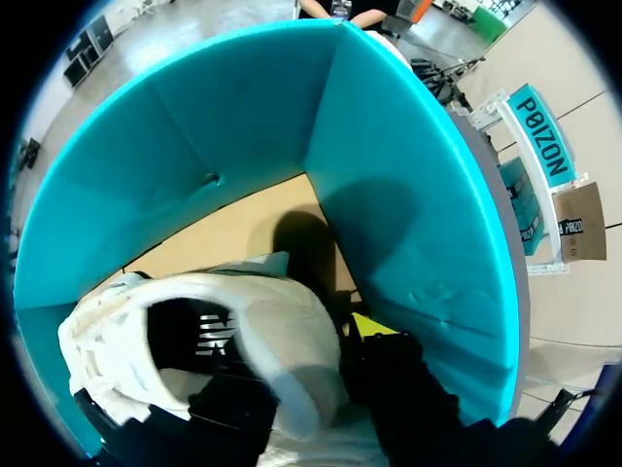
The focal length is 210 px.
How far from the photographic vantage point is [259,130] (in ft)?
0.29

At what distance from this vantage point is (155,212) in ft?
0.33

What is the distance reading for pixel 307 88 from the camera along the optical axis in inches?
2.85

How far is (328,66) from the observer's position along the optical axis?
0.06 metres

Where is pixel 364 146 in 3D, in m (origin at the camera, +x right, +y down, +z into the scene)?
(0.016, -0.037, 0.074)

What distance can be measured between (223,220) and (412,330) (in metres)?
0.16

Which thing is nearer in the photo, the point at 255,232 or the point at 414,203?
the point at 414,203

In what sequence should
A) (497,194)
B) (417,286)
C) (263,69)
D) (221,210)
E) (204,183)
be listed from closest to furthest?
(263,69) → (417,286) → (204,183) → (221,210) → (497,194)

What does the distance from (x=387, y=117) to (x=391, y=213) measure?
0.04 metres

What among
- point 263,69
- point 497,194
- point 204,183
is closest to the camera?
point 263,69

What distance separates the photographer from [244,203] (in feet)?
0.53

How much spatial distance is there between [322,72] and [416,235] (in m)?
0.08

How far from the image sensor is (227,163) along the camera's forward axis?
10.3 centimetres

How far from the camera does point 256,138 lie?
0.310 ft

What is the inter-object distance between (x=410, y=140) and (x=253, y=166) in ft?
0.34

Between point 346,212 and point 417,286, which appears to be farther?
point 346,212

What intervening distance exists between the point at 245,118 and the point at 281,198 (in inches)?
3.70

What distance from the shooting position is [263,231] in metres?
0.16

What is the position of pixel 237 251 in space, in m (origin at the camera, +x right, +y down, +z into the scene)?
(-0.070, 0.010, 0.155)

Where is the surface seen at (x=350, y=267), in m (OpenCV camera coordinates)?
(0.021, 0.023, 0.166)

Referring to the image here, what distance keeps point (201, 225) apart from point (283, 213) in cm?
7.2

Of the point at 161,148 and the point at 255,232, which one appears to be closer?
the point at 161,148

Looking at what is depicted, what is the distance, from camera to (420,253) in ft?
0.23
